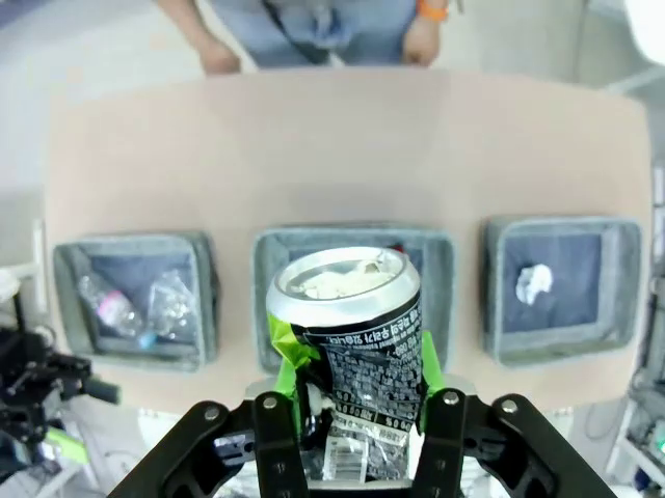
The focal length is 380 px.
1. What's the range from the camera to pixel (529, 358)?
Around 53.6 cm.
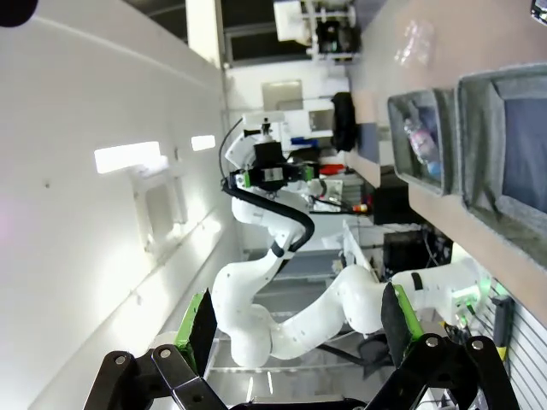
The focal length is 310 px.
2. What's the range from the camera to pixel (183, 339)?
Around 11.2 cm.
